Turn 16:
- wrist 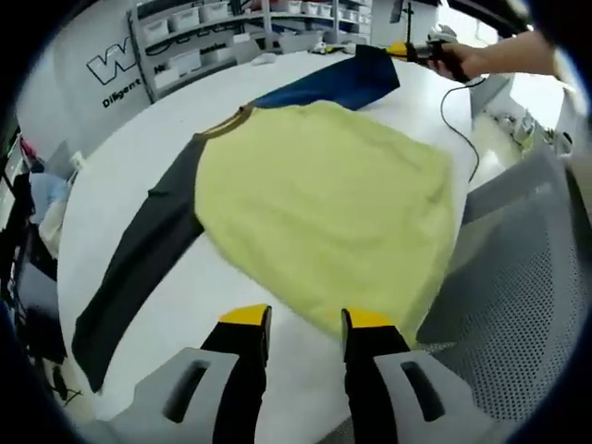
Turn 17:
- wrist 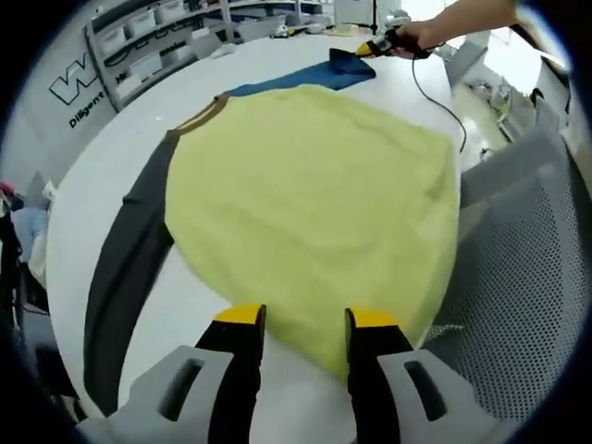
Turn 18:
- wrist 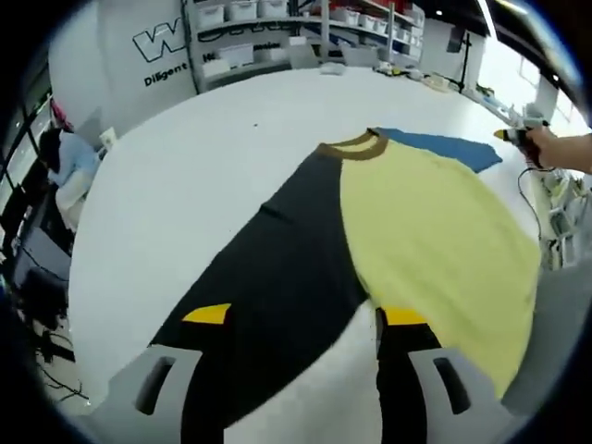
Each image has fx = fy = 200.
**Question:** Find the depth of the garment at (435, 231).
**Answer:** roughly 192 mm

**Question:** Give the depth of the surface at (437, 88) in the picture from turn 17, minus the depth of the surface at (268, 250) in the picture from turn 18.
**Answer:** 165 mm

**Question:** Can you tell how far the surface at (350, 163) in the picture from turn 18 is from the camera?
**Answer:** roughly 260 mm

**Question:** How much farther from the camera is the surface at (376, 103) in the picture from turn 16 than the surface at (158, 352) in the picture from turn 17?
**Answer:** 262 mm

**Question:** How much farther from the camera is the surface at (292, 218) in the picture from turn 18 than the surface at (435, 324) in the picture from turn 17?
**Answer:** 87 mm

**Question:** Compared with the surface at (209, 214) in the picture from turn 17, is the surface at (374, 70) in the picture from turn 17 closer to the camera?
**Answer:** no

